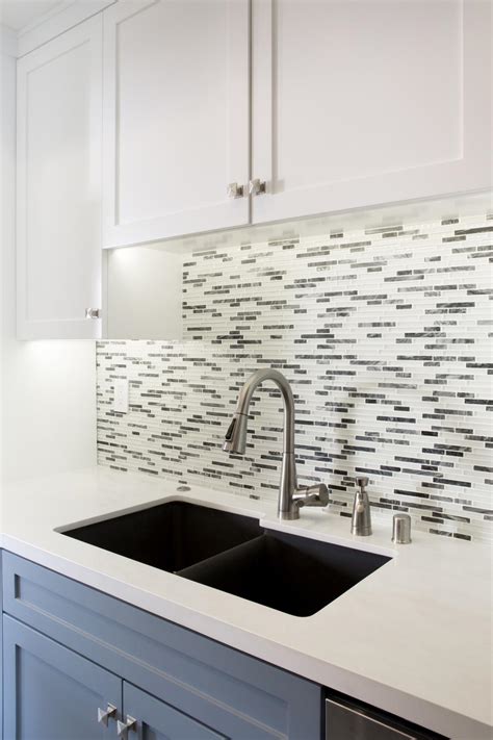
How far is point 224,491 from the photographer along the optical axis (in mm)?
1804

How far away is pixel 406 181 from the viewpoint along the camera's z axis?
1.07 metres

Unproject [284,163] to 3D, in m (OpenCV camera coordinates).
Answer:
(0.08, -0.45, 1.25)

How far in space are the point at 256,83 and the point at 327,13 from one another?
0.66 ft

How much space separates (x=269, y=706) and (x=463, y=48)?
45.5 inches

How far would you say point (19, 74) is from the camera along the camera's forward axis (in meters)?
1.98

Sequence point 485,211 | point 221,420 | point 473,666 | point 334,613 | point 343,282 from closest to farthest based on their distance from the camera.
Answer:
point 473,666 < point 334,613 < point 485,211 < point 343,282 < point 221,420

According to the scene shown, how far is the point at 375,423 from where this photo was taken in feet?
4.79

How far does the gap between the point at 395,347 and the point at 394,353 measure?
16mm

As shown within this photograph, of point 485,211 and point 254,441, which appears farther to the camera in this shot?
point 254,441

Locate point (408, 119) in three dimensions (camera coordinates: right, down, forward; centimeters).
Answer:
(30, -47, 107)

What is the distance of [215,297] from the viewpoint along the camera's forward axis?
1819 millimetres

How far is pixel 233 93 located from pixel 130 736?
4.60 ft

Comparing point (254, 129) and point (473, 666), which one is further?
point (254, 129)

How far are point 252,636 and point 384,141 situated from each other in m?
0.93

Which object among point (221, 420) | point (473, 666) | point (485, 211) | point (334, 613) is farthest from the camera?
point (221, 420)

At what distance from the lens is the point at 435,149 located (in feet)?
3.41

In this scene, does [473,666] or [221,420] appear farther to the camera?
[221,420]

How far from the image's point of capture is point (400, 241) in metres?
1.40

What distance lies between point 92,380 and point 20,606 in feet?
3.18

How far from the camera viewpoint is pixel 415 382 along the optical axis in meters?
1.39

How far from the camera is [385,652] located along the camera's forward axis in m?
0.86

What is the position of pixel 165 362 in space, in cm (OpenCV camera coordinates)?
(-28, -3, 198)
